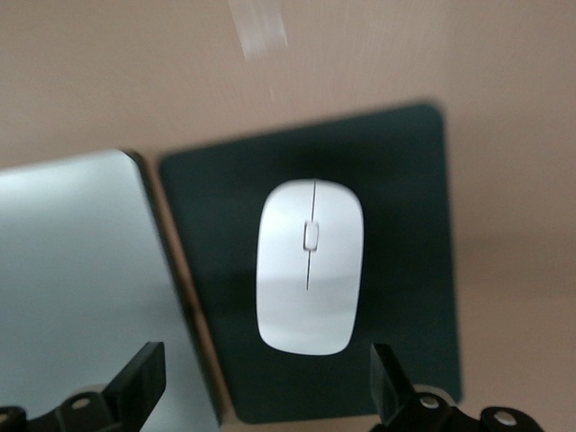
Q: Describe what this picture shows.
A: A white computer mouse rests on a dark mouse pad on a tan surface, beside a flat silver object that looks like a laptop, with parts of a black gripper at the bottom edge.
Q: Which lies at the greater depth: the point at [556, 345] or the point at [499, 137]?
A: That would be the point at [556, 345].
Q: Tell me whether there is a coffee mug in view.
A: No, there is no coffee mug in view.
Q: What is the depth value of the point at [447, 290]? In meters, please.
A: Roughly 0.211 m.
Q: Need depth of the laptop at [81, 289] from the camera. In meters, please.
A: Close to 0.221 m.
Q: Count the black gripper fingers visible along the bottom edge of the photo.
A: Two gripper fingers.
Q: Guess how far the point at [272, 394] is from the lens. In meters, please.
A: It's about 0.249 m away.
